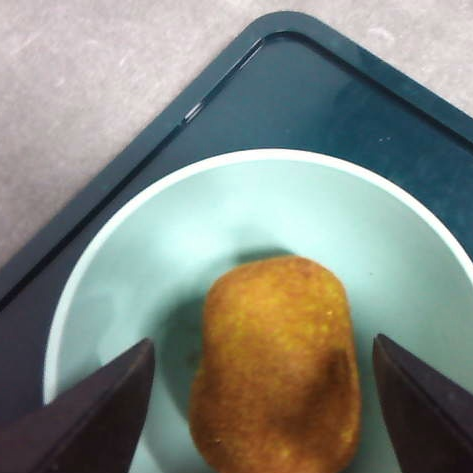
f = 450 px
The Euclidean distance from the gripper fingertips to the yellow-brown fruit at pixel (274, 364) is 1.0 centimetres.
